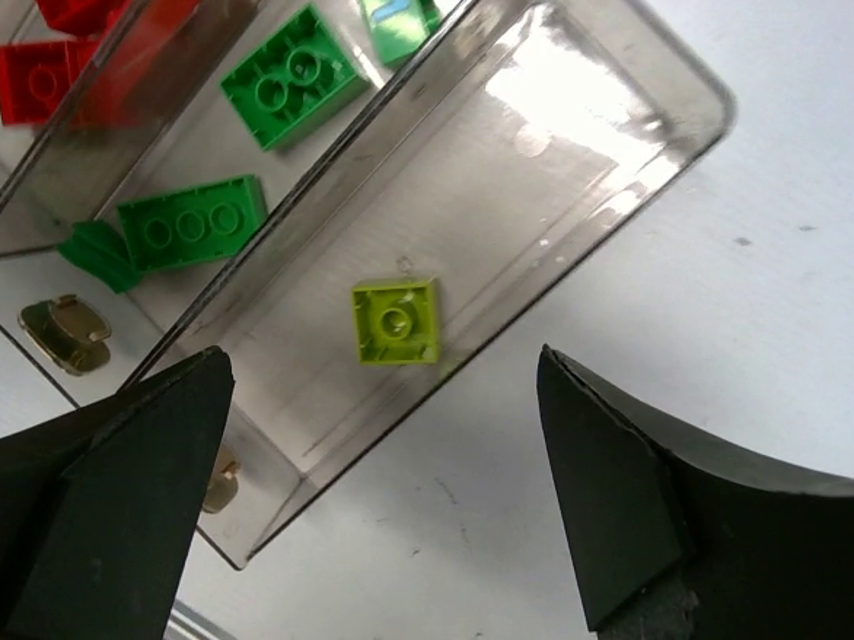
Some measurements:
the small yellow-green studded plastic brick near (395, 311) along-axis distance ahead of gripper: 60 millimetres.
